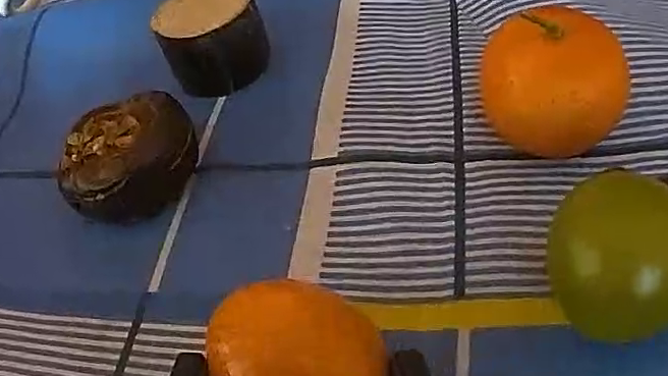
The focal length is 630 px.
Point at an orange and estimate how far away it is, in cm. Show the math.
Position in the image: (298, 363)
Opposite edges: (210, 371), (386, 371)
Size in pixels = 386 - 210 = 176 px
True size ~ 3.2 cm
Distance = focal length * true size / size in pixels = 630 * 3.2 / 176 = 11.5 cm
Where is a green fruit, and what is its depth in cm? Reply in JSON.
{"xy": [626, 238], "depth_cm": 10.6}
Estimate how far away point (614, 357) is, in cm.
11.5
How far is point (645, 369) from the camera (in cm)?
11.1
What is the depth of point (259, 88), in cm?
20.4
